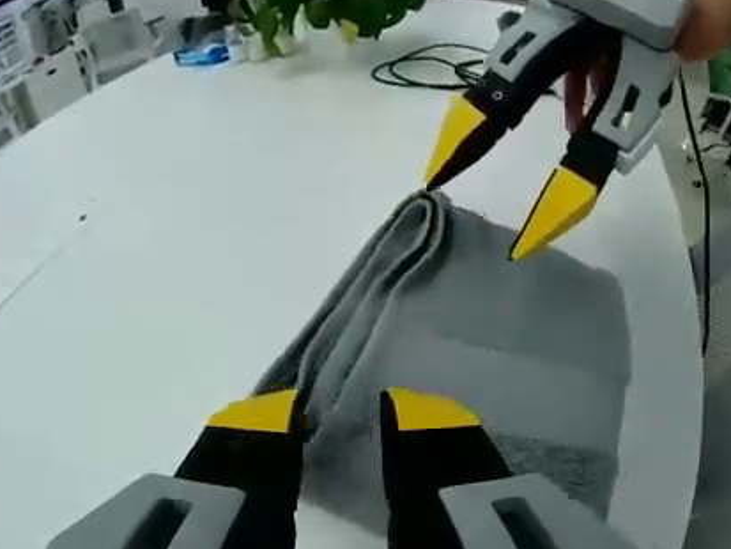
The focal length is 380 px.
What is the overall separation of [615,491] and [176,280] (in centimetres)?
33.6

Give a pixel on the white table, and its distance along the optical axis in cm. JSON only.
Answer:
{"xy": [123, 234], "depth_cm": 31.1}

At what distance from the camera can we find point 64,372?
209mm

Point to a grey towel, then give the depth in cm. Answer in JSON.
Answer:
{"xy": [512, 340], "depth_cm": 21.9}

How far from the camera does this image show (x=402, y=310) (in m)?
0.232

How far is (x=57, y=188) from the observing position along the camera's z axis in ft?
1.255

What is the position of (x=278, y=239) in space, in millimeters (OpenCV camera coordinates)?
(-71, -27, 300)

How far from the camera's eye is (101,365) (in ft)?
0.711

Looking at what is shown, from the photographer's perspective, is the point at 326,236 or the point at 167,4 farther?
the point at 167,4

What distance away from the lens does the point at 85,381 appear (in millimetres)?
207

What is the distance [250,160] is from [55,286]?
252 millimetres

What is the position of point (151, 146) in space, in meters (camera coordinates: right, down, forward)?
(-0.297, -0.168, 0.436)

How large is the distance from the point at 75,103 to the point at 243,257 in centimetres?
82.0

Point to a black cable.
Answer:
(432, 66)

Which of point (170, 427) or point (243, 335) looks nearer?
point (170, 427)

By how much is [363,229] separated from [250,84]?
0.435 meters

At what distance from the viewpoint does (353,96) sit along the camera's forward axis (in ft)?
1.620

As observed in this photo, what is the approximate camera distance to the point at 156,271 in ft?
0.916

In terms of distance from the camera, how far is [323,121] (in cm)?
44.2

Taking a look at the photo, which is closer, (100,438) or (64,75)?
(100,438)
